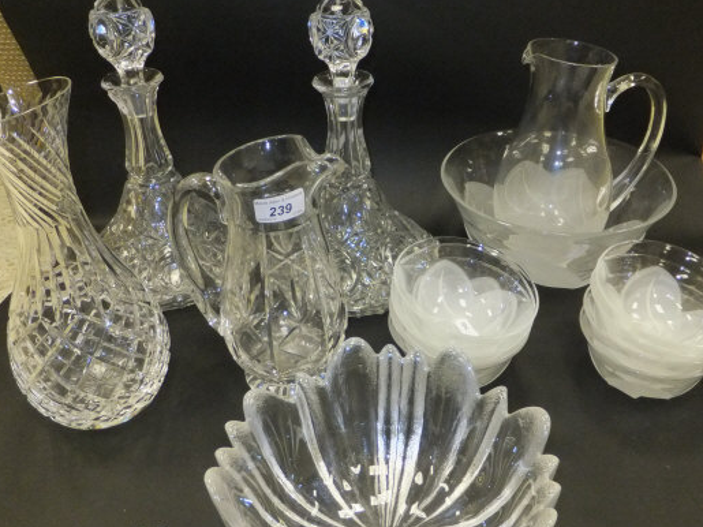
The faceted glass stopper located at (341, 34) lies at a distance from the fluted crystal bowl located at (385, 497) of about 33.6 centimeters.
